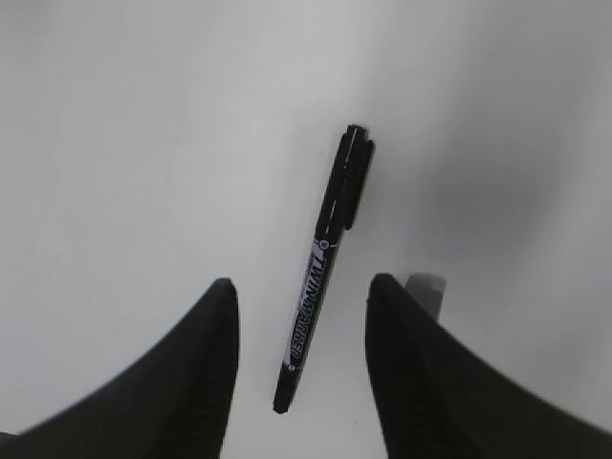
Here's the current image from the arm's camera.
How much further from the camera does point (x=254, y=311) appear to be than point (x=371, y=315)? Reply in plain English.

109 millimetres.

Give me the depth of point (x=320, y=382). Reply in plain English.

That's 225 millimetres.

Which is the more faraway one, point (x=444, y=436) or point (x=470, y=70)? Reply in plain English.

Point (x=470, y=70) is further.

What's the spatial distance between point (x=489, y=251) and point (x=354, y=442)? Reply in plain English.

About 116 millimetres.

